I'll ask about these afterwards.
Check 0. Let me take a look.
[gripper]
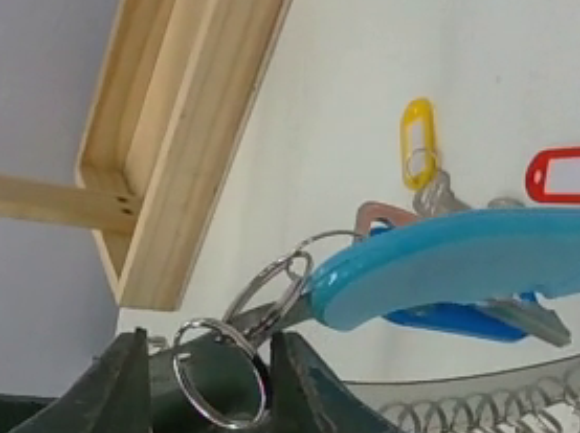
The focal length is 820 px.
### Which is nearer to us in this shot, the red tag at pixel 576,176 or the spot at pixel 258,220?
the red tag at pixel 576,176

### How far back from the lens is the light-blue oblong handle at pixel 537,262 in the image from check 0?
0.153 meters

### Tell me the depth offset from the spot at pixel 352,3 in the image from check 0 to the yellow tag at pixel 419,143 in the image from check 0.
-0.077 meters

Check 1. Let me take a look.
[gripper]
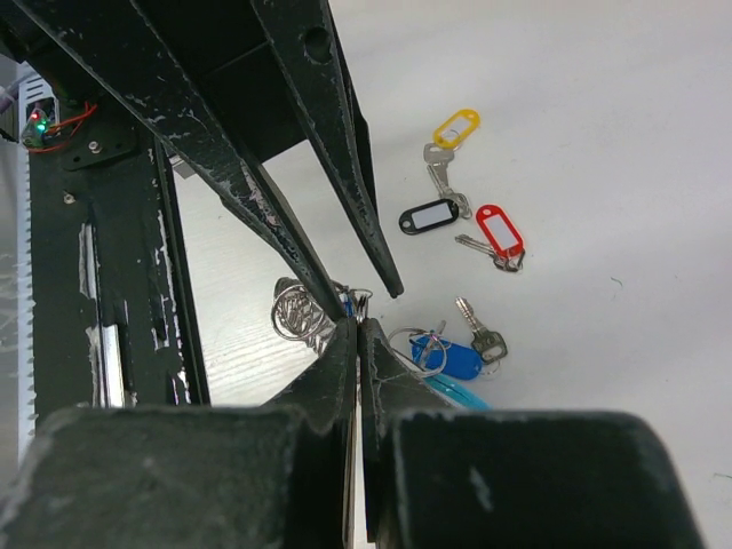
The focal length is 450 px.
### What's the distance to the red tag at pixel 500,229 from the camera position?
0.340 meters

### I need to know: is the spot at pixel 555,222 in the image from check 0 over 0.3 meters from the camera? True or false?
false

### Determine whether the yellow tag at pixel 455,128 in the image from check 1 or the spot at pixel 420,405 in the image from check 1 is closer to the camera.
the spot at pixel 420,405 in the image from check 1

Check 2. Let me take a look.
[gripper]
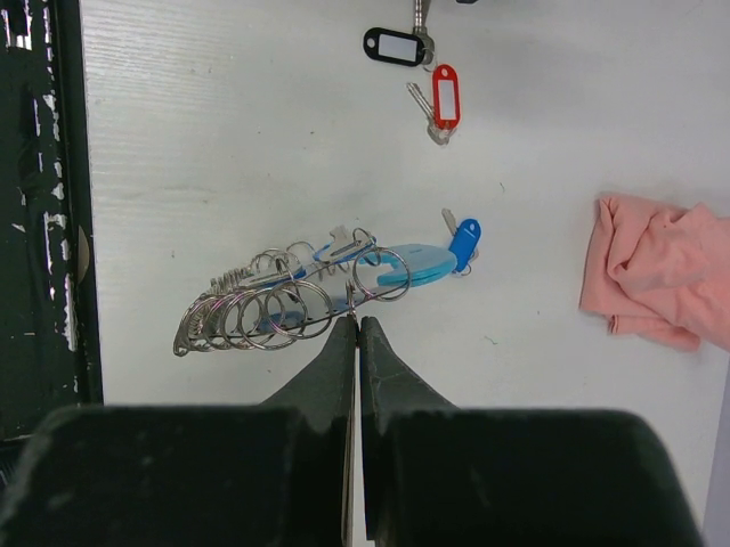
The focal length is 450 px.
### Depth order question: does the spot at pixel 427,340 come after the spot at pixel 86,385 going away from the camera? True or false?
true

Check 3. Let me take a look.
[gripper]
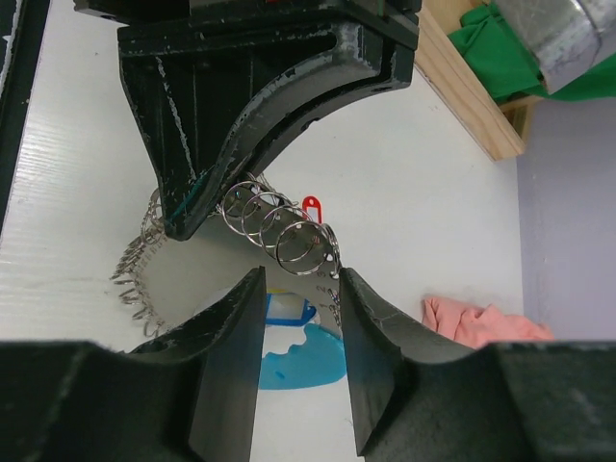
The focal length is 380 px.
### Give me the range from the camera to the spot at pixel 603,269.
0.566 meters

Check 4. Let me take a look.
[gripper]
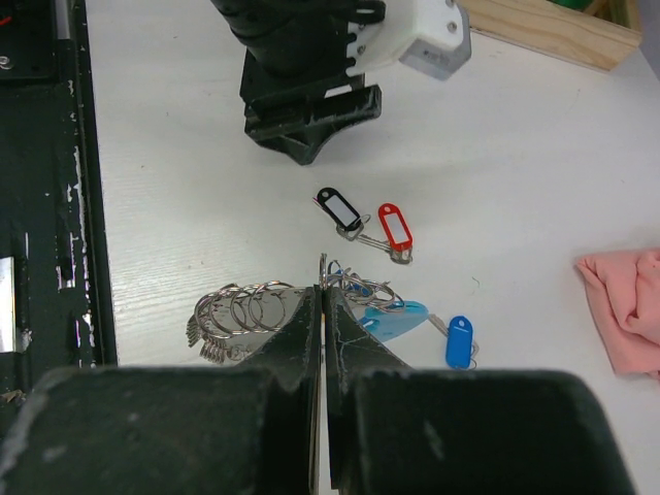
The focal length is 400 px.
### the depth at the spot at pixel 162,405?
0.032 meters

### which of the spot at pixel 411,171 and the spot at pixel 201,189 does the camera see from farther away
the spot at pixel 411,171

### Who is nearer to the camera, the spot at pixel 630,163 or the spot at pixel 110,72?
the spot at pixel 110,72

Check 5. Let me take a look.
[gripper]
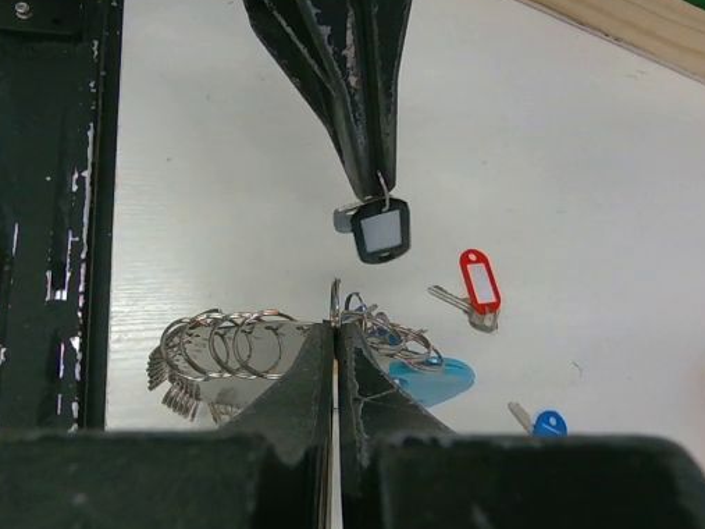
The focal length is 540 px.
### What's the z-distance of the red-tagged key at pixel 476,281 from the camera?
0.378 meters

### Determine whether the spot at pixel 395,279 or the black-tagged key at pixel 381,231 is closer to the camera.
the black-tagged key at pixel 381,231

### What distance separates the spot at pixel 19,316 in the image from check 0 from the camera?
0.806 meters

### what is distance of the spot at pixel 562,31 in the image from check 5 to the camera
0.504 meters

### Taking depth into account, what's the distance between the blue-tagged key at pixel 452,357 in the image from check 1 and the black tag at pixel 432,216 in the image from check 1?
0.111 meters

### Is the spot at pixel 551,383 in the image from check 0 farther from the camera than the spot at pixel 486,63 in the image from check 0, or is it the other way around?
the spot at pixel 486,63 in the image from check 0

